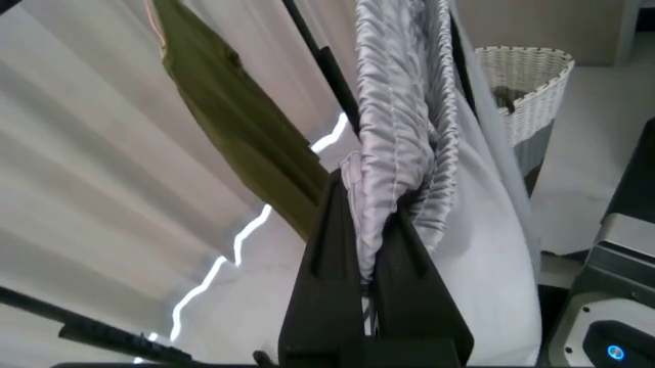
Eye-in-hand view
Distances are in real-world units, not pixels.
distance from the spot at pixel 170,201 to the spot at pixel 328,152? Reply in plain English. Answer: ~0.77 metres
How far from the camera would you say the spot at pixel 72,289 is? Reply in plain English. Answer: Around 1.15 metres.
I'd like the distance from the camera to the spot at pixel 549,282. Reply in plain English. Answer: 0.68 metres, roughly.
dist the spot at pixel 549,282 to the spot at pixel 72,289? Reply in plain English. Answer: It's about 1.45 metres.
